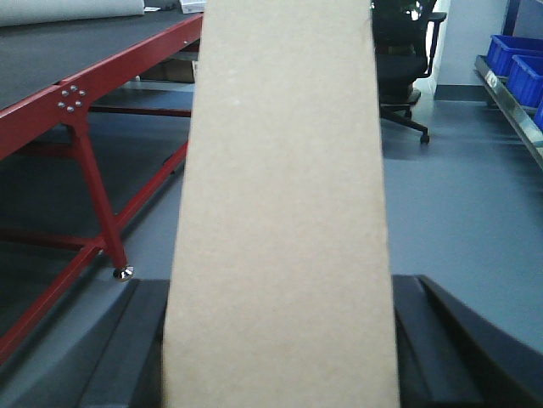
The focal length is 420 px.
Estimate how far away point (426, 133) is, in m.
2.423
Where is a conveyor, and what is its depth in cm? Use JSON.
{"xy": [59, 59], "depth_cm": 146.4}
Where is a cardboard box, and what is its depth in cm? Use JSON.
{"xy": [280, 213], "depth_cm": 8.8}
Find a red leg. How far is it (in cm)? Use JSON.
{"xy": [94, 188], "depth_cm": 142.5}
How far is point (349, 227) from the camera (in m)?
0.087
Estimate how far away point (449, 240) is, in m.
1.730
